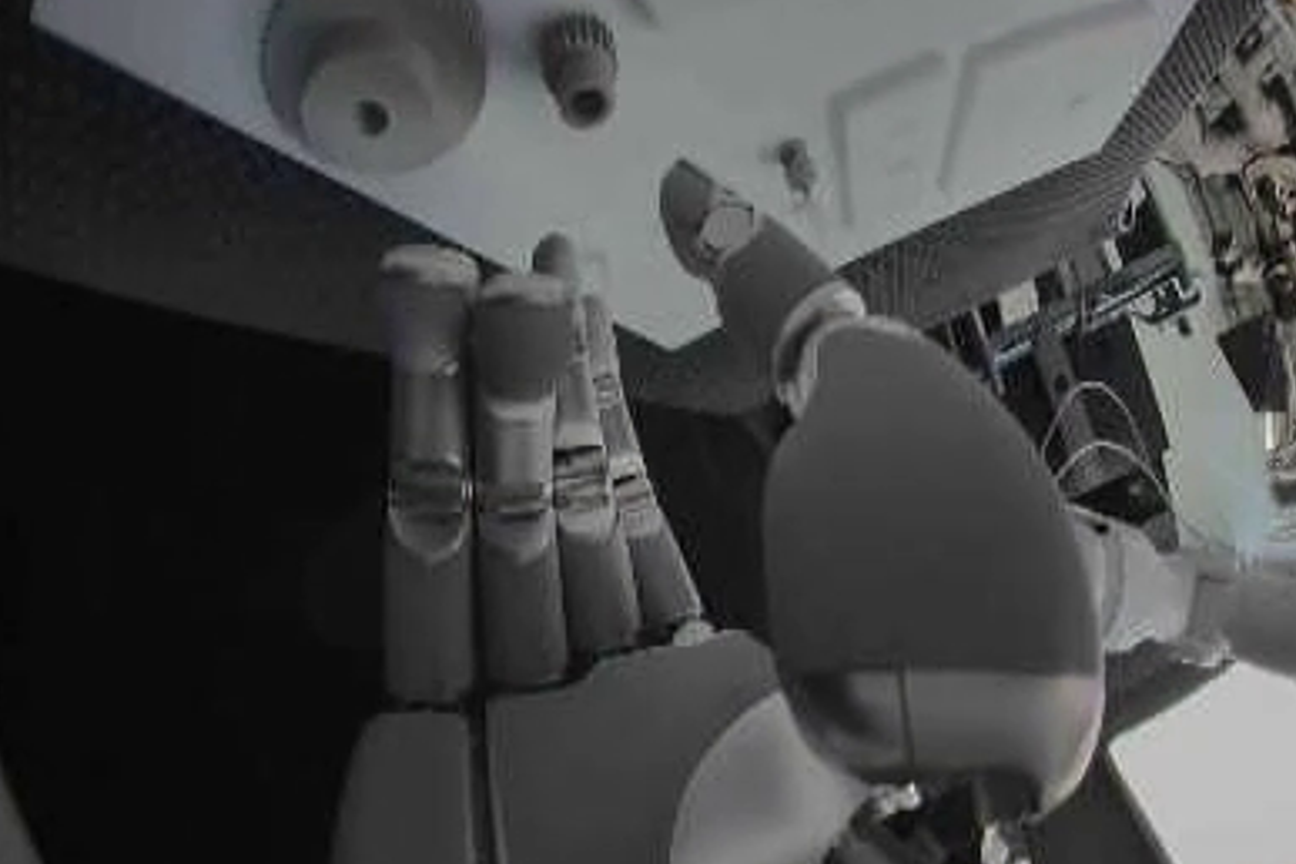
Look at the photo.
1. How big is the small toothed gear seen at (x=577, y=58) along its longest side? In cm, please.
2.7 centimeters
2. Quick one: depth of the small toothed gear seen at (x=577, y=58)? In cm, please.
10.3 centimeters
